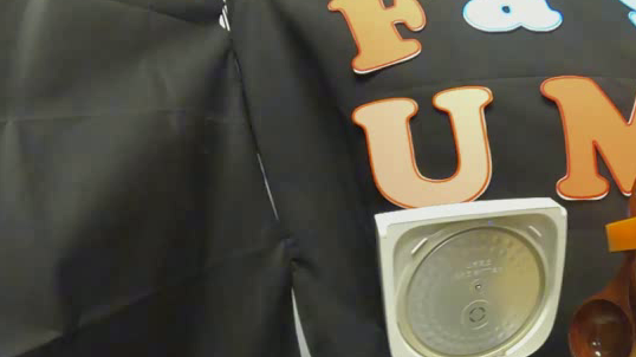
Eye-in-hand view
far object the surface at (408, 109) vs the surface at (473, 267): the surface at (408, 109)
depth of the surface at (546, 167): 70.5 cm
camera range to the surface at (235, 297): 82.3 cm
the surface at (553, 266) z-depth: 39.5 cm
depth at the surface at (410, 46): 86.4 cm
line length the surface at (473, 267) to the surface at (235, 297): 59.6 cm
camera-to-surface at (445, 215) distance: 38.4 cm
